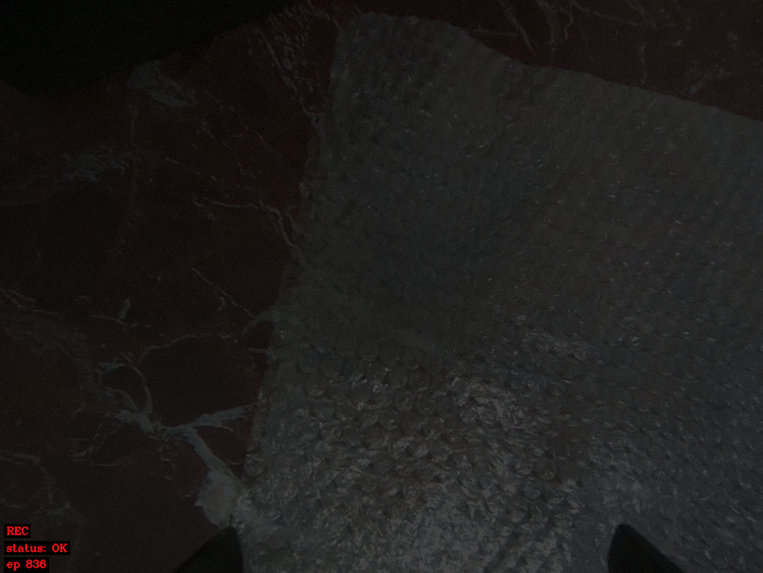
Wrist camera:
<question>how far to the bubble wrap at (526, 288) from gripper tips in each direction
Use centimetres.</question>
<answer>right 5.1 cm, up 2.3 cm, forward 11.1 cm</answer>
